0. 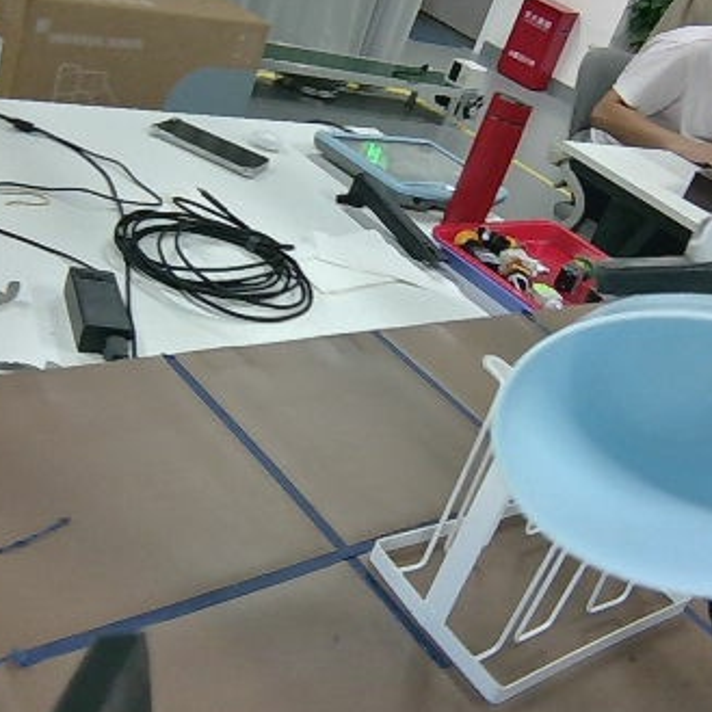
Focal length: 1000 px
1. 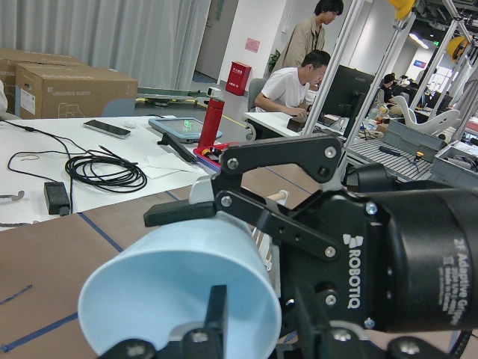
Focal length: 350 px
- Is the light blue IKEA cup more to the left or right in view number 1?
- left
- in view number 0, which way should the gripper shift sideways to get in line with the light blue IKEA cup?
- right
